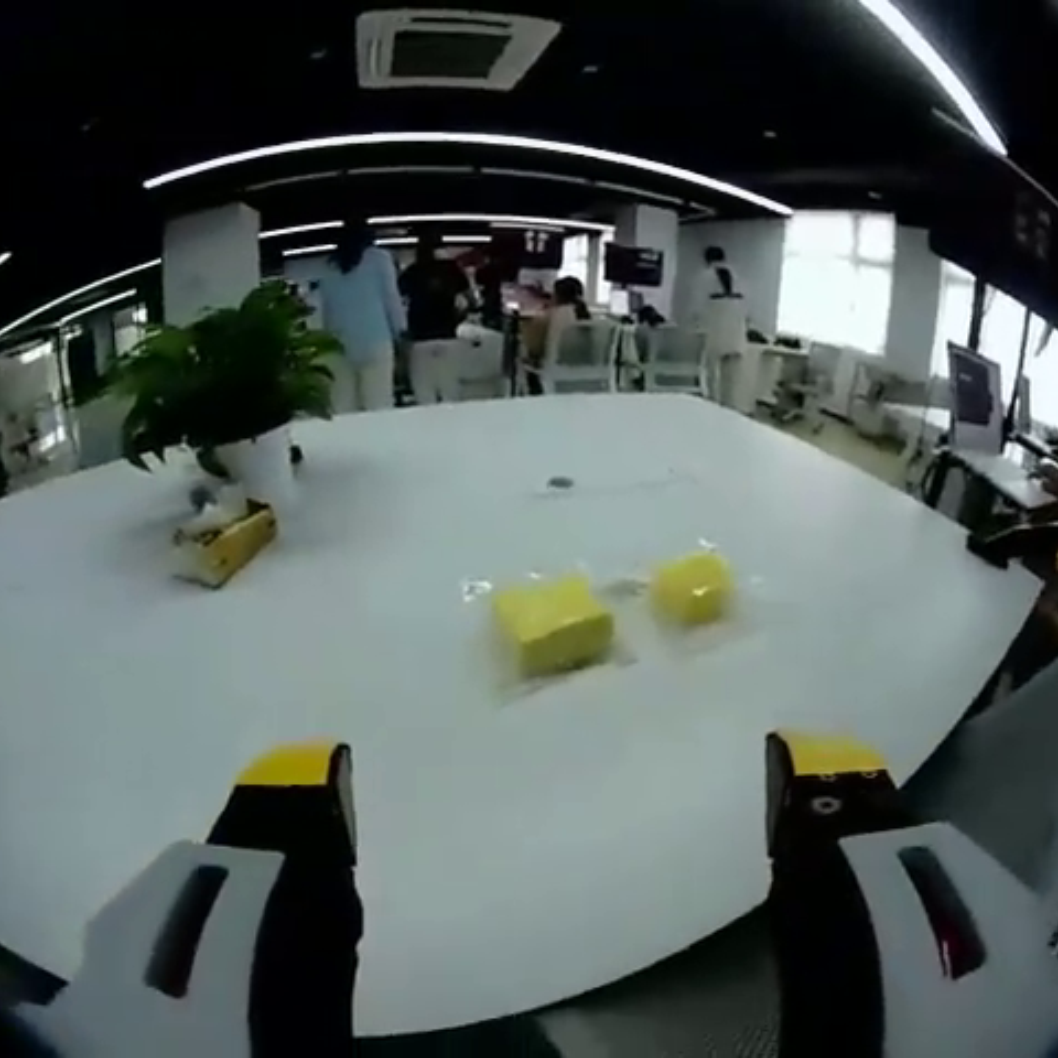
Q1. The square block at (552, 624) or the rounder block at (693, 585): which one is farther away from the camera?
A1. The rounder block

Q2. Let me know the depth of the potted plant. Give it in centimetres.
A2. 46.4cm

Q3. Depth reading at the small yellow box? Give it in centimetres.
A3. 44.2cm

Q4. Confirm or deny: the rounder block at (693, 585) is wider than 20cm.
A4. No

